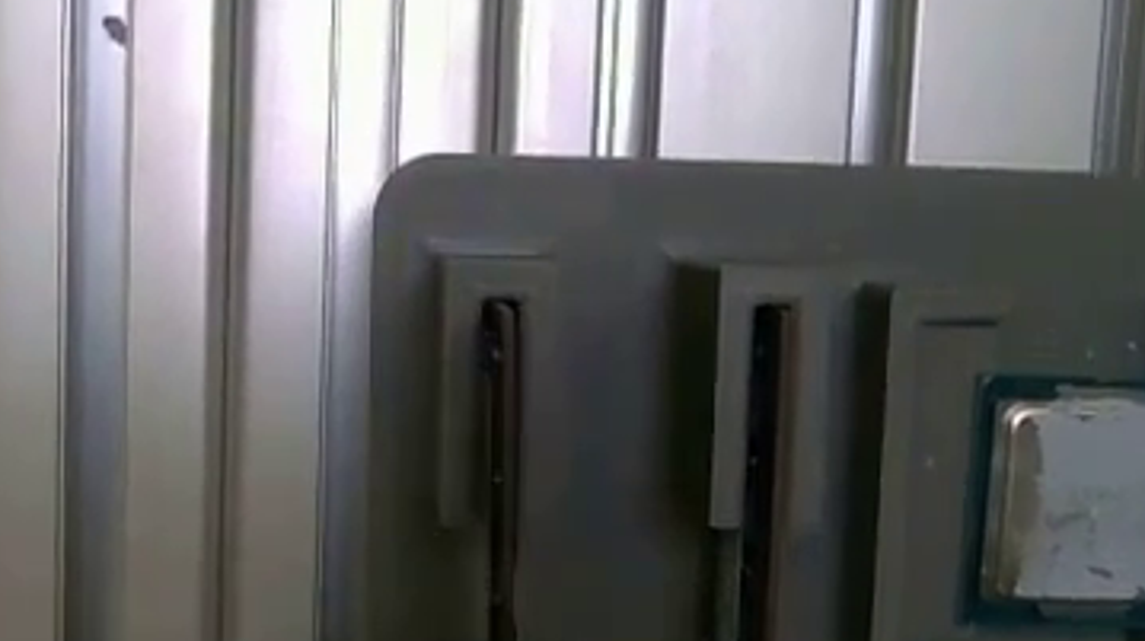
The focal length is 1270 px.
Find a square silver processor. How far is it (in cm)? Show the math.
Pixel: (1098, 473)
Edges: (1086, 609), (1103, 390)
Span in pixels = √((1103 − 1086)² + (609 − 390)²) = 220 px
Physical span ≈ 3.2 cm
Depth = focal length × physical span ÷ span in pixels = 1270 × 3.2 ÷ 220 = 18.5 cm
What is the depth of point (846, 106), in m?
0.192
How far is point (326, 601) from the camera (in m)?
0.195
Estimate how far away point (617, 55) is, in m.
0.190
